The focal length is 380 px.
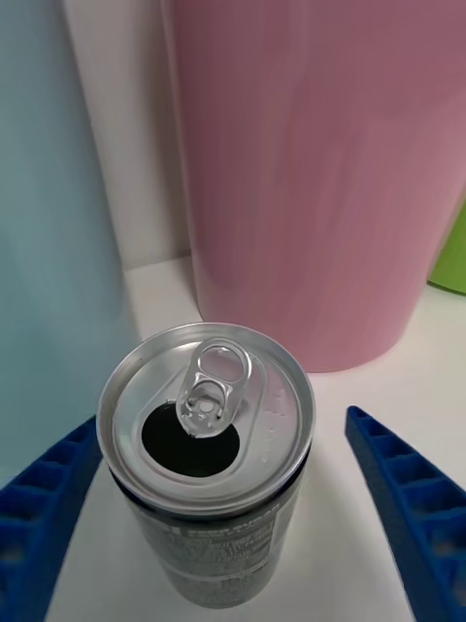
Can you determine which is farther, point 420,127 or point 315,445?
point 315,445

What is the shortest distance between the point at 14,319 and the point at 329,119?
12.5 cm

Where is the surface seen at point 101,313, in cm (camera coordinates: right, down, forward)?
(-5.7, 0.0, 16.8)

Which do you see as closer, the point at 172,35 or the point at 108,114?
the point at 172,35

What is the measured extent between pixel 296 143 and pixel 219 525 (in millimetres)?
122

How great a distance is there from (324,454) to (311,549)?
0.145 feet

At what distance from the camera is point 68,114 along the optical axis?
0.405 ft

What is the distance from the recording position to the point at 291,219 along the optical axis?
0.16 m

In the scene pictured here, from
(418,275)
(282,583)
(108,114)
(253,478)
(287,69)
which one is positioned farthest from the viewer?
(108,114)

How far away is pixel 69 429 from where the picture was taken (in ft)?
0.57

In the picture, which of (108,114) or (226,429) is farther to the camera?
(108,114)

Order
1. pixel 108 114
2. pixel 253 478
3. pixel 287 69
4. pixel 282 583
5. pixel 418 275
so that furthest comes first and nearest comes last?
1. pixel 108 114
2. pixel 418 275
3. pixel 282 583
4. pixel 287 69
5. pixel 253 478

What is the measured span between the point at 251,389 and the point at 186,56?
0.423ft

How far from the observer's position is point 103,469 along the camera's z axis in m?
0.18

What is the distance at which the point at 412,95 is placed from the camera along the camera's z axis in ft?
0.39

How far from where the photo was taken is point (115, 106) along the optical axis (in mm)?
229

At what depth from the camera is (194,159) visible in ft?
0.57

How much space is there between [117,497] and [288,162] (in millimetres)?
162

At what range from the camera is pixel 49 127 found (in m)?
0.12

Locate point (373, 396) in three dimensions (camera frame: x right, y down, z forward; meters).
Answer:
(0.079, 0.046, 0.212)

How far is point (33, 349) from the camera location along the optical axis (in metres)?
0.14

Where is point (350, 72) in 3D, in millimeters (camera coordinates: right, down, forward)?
(37, -74, 116)

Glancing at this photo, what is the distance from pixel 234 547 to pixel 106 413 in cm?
4.5
